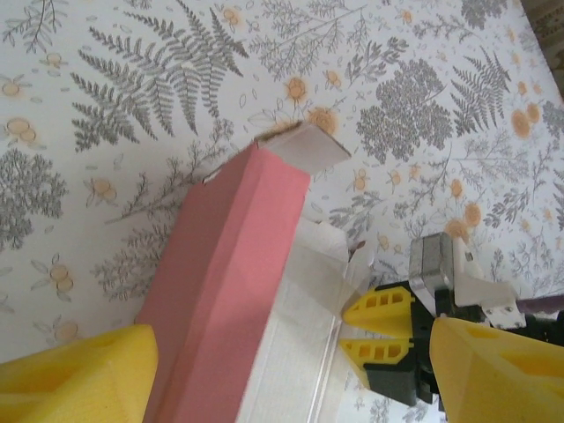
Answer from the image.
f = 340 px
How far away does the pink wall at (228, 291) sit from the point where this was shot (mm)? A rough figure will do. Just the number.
124

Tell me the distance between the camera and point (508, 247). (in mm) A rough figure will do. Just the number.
424

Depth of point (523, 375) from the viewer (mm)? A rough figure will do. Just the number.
62

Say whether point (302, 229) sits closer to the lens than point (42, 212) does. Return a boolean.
False

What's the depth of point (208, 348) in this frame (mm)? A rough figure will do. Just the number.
118

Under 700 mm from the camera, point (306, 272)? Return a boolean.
True

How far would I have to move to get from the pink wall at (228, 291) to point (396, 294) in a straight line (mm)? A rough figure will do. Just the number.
194

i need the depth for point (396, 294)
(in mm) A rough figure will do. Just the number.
279

